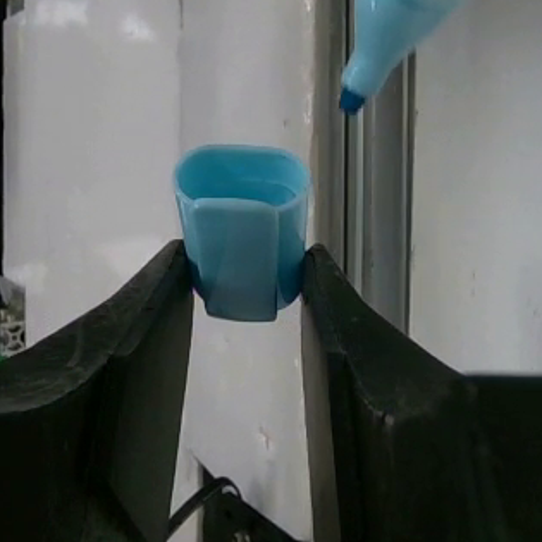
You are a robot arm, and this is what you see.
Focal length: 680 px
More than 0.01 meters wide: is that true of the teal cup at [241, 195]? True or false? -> true
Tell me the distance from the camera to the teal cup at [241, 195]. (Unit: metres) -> 0.120
